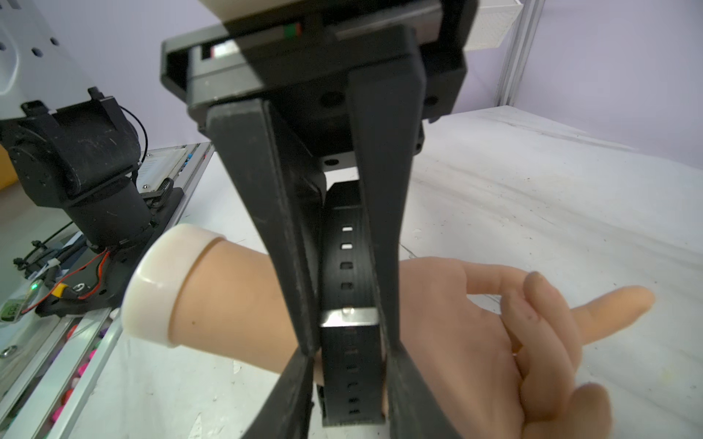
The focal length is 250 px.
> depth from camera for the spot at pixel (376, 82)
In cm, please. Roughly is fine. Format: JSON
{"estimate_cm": 6}
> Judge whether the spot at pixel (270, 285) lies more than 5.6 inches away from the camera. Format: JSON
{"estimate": false}
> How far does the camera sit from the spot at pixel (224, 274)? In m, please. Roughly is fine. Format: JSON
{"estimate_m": 0.10}
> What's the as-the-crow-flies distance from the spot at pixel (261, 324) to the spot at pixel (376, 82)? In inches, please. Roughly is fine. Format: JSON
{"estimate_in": 4}
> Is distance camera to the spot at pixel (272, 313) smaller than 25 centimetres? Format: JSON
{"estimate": true}
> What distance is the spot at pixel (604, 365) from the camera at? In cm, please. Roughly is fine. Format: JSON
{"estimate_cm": 17}
